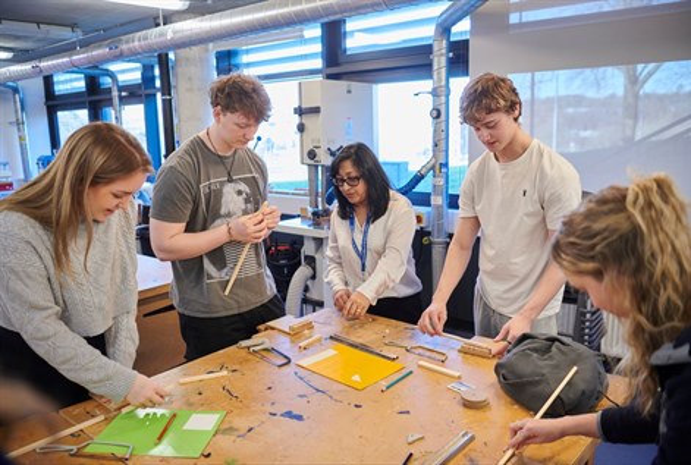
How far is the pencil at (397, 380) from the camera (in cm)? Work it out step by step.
Edges: (381, 390), (412, 369)
Real size parallel to the image plane ≈ 10.0 cm
Size in pixels = √((412 - 381)² + (390 - 369)²) = 37 px
Focal length ≈ 510 px
Depth = focal length · real size / size in pixels = 510 · 10.0 / 37 = 137.8 cm
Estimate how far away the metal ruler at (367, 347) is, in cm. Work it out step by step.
Edges: (329, 335), (396, 359)
Real size parallel to the image plane ≈ 22.2 cm
Size in pixels = √((396 - 329)² + (359 - 335)²) = 71 px
Depth = focal length · real size / size in pixels = 510 · 22.2 / 71 = 159.5 cm
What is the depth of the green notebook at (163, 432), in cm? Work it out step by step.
Edges: (85, 451), (225, 412)
Real size parallel to the image plane ≈ 32.5 cm
Size in pixels = √((225 - 85)² + (451 - 412)²) = 145 px
Depth = focal length · real size / size in pixels = 510 · 32.5 / 145 = 114.3 cm
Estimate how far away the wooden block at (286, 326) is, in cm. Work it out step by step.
Edges: (263, 324), (312, 327)
Real size parallel to the image plane ≈ 16.7 cm
Size in pixels = √((312 - 263)² + (327 - 324)²) = 49 px
Depth = focal length · real size / size in pixels = 510 · 16.7 / 49 = 173.8 cm
